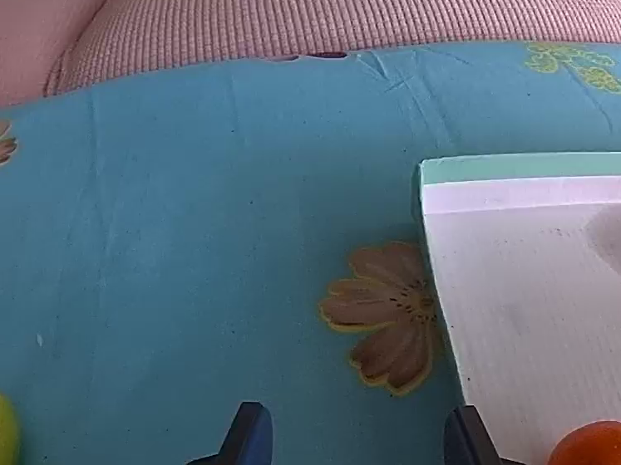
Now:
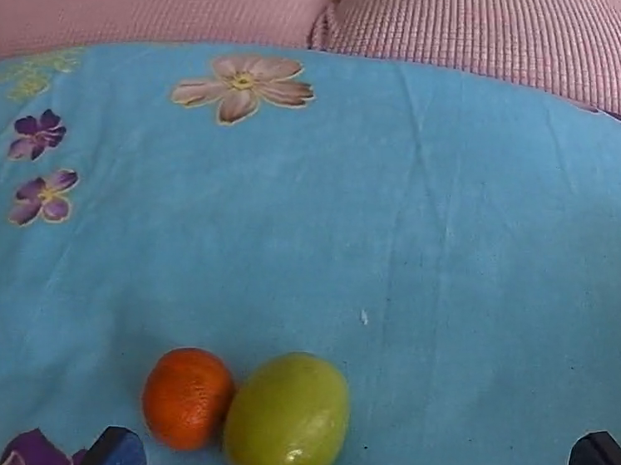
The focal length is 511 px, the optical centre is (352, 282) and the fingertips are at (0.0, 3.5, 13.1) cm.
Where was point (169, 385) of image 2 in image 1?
out of view
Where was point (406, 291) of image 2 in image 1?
[73, 304]
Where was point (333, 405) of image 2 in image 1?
out of view
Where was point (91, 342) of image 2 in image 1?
out of view
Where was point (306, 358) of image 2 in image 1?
out of view
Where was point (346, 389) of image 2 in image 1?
[7, 409]
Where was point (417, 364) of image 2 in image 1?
[81, 369]
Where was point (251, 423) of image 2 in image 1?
out of view
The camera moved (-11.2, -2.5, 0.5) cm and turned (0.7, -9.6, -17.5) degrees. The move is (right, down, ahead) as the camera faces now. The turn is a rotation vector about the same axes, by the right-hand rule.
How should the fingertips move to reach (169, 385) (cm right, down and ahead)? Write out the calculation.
Match in image 1: out of view, so can't triangulate
Depth: about 16.0 cm
Right of the camera: about -6.1 cm
Down from the camera: about 3.4 cm
Offset = (right, down, depth) - fingertips = (-6.1, 3.4, 16.0) - (0.0, 3.5, 13.1) = (-6.1, -0.1, 2.9) cm
Between the fingers? no
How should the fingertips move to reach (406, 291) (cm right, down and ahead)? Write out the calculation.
Match in image 1: (73, 304)
Lens distortion: too large to triangulate
Depth: about 22.0 cm
Right of the camera = (x - centre x) * depth / focal length = (406 - 352) * 22.0 / 511 = 2.3 cm
Down from the camera = (y - centre y) * depth / focal length = (291 - 282) * 22.0 / 511 = 0.4 cm
Offset = (right, down, depth) - fingertips = (2.3, 0.4, 22.0) - (0.0, 3.5, 13.1) = (2.3, -3.1, 8.9) cm
Between the fingers? no
